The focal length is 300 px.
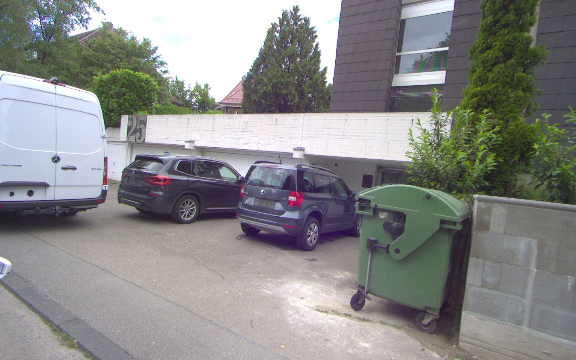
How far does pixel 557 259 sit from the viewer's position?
2.46m

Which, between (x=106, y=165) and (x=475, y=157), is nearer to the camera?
(x=475, y=157)

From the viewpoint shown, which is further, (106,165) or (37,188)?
(106,165)

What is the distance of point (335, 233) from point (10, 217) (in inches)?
284

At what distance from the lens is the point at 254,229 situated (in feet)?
22.4

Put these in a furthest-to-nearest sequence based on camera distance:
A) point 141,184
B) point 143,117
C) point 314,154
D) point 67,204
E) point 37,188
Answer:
point 143,117
point 314,154
point 141,184
point 67,204
point 37,188

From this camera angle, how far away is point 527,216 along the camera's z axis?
2.57 metres

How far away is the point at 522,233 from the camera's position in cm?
260

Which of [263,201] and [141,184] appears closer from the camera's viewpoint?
[263,201]

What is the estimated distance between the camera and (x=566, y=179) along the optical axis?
3.57 metres

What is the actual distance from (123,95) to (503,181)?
16961 millimetres

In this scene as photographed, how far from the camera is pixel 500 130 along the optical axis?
13.4 feet

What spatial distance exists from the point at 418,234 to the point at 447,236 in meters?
0.27

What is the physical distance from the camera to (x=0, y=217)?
6148mm

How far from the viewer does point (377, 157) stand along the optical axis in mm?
8651

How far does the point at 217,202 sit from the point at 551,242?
6916mm

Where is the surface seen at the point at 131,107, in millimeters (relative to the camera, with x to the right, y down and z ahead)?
(-8313, -4072, 15602)

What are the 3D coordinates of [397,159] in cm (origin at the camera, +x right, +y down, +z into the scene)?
(307, -77, 836)

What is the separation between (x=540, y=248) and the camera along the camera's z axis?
254 centimetres

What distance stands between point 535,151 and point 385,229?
2.64 m

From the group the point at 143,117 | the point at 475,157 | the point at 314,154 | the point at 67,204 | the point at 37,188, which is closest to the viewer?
the point at 475,157

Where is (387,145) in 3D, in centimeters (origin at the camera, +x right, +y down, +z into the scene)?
(282, -119, 852)

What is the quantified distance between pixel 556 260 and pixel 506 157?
2.18 m
